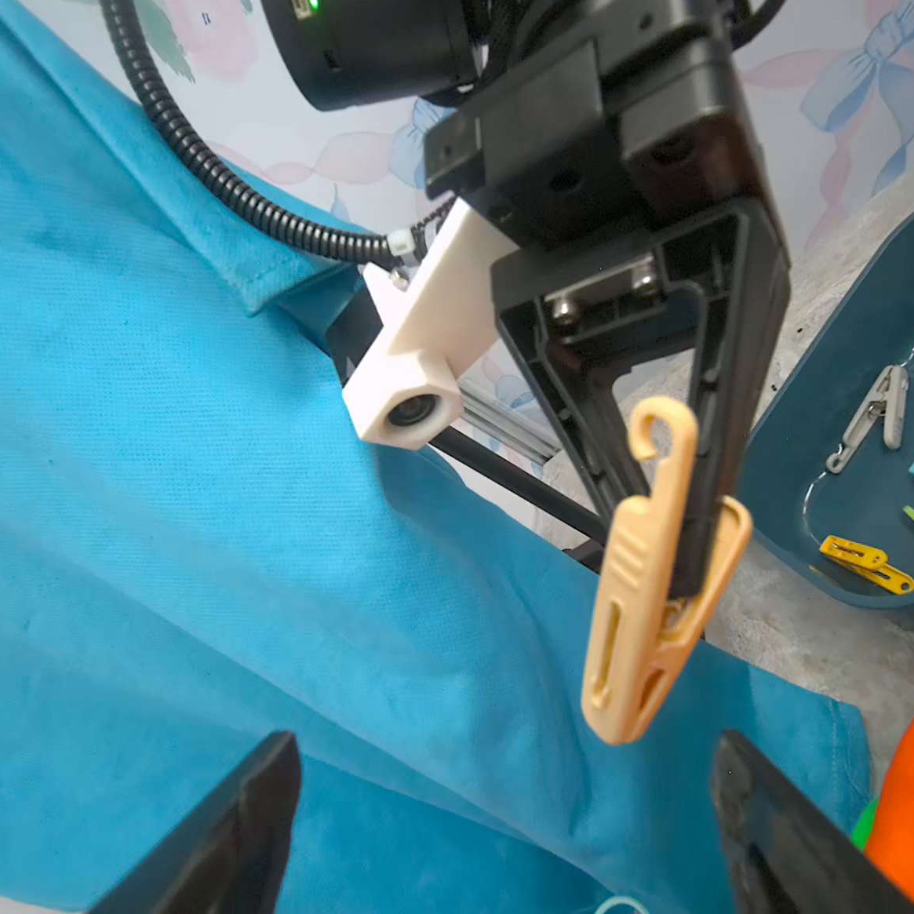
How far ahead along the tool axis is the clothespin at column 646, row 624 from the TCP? 19 millimetres
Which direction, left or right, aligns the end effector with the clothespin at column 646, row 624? right
